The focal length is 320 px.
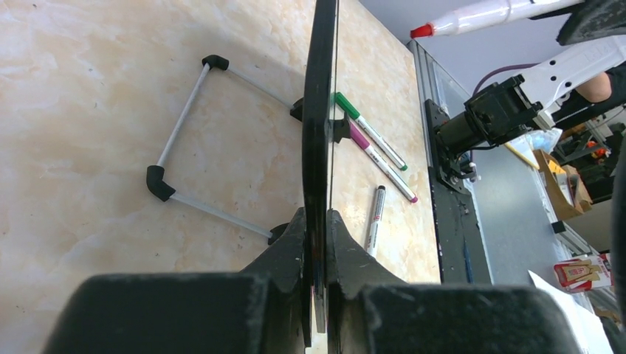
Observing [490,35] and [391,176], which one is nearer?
[391,176]

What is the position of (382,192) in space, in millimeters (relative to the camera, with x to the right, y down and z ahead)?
(75, 18, 375)

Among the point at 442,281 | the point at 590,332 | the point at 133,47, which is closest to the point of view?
the point at 133,47

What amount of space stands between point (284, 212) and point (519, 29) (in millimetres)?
744

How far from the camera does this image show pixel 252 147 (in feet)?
0.952

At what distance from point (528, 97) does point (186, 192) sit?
465mm

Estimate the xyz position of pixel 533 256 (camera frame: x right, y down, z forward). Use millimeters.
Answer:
(427, 157, 626)

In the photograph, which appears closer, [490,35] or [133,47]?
[133,47]

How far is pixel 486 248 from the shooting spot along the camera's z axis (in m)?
0.504

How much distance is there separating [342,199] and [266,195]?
0.093 meters

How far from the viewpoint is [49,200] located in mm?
177

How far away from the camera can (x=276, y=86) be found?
13.77 inches

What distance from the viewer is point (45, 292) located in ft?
0.524

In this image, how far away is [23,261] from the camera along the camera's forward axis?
0.523 feet

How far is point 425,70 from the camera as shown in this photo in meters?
0.708

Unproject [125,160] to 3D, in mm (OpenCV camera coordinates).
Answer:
(-129, -11, 213)

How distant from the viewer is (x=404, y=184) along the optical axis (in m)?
0.417

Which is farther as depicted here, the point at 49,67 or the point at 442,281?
the point at 442,281

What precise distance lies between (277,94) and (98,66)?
163mm

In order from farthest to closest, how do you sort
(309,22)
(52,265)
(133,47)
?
1. (309,22)
2. (133,47)
3. (52,265)

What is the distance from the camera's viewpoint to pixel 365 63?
521 mm

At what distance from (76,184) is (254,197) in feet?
0.398

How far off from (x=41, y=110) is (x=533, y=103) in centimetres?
53.8
